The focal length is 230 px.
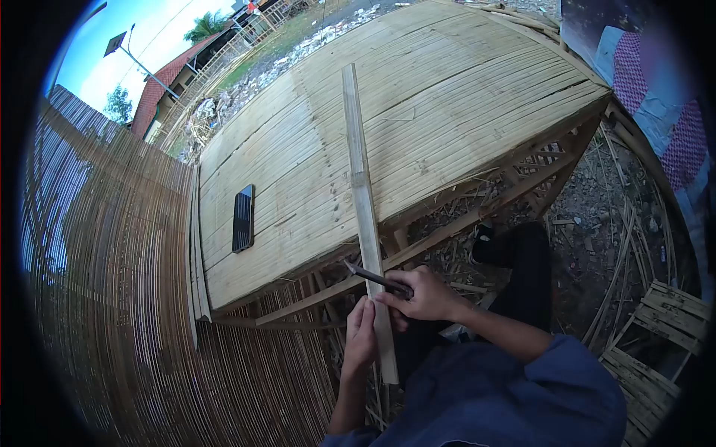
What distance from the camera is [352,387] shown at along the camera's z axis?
30.0cm

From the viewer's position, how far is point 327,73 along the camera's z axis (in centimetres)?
58.1

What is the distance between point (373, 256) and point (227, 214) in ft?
1.53

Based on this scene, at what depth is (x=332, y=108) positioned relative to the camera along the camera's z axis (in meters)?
0.50

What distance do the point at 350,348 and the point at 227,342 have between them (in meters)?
0.63

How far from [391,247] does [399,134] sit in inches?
11.18

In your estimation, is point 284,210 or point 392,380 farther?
point 284,210

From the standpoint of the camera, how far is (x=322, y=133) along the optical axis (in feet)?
1.58

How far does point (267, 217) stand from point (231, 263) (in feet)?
0.55

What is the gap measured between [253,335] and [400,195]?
786mm

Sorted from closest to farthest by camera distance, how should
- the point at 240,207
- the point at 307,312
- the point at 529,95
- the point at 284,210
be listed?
the point at 529,95, the point at 284,210, the point at 240,207, the point at 307,312

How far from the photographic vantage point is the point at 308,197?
43.3 cm

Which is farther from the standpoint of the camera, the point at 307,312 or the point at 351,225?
the point at 307,312

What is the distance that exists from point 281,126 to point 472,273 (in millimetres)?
1013

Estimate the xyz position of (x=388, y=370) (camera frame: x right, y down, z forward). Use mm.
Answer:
(27, 258, 336)

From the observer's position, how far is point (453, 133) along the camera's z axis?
0.34 meters

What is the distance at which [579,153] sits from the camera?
1.395ft

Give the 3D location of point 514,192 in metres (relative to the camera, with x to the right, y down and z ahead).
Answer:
(0.347, -0.070, 0.484)

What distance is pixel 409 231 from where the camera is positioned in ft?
4.09

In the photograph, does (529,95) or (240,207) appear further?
(240,207)

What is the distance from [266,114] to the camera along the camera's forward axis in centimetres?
64.6

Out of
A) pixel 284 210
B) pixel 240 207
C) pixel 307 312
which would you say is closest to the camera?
pixel 284 210

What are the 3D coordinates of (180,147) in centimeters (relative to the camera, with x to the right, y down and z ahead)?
(-551.6, -212.7, 454.7)
